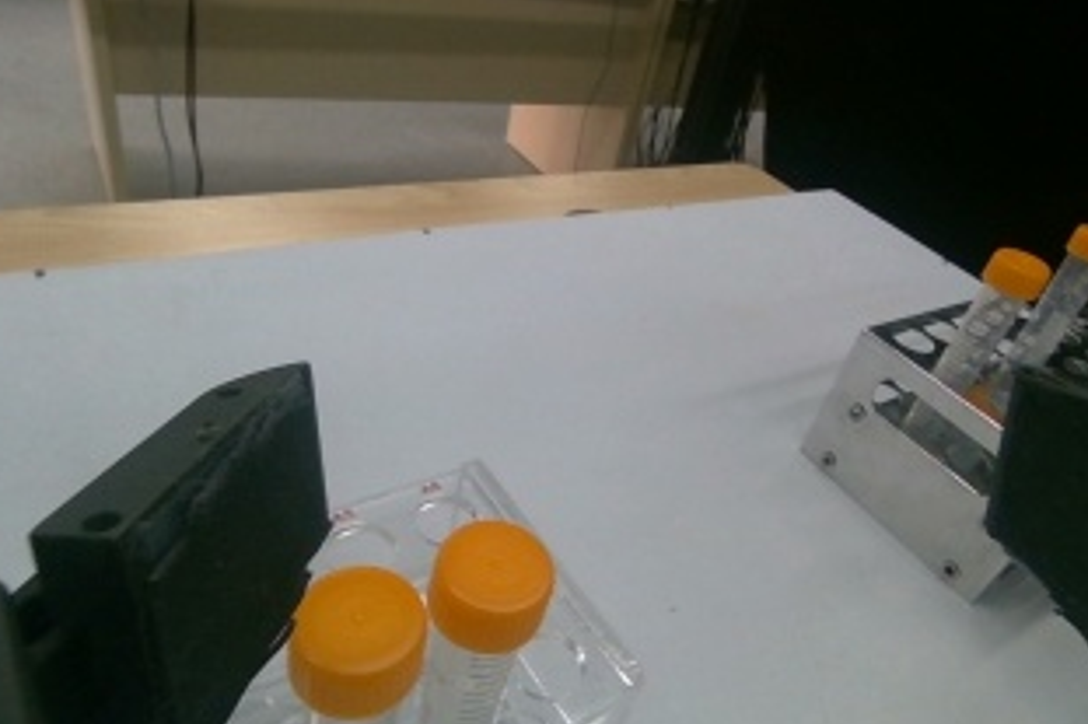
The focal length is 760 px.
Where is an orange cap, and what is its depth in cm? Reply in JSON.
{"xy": [358, 638], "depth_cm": 11.3}
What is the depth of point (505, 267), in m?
0.452
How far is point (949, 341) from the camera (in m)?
0.339
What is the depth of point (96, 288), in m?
0.355
